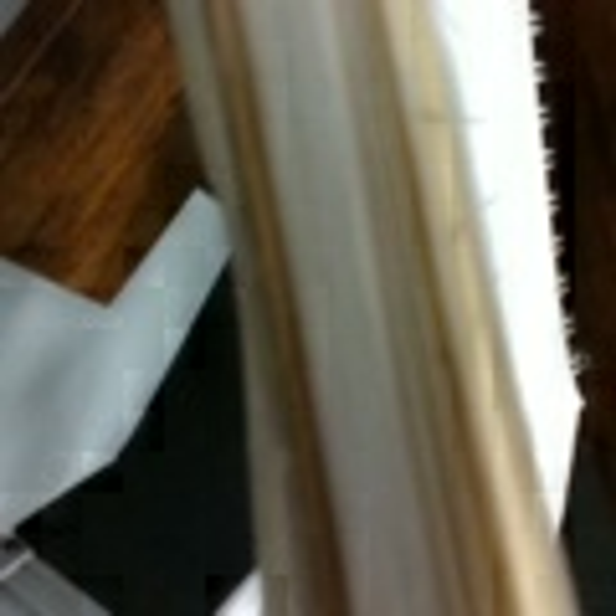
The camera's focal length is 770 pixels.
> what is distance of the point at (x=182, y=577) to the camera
The camera is 629 millimeters from the point at (x=182, y=577).
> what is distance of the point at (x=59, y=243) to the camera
The camera is 300 millimeters from the point at (x=59, y=243).
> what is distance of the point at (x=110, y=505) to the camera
The camera is 639 millimeters from the point at (x=110, y=505).
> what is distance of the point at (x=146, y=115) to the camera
The camera is 298 millimeters from the point at (x=146, y=115).
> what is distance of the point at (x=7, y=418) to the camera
The camera is 393 millimeters from the point at (x=7, y=418).
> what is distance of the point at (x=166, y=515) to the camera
The camera is 629 millimeters from the point at (x=166, y=515).
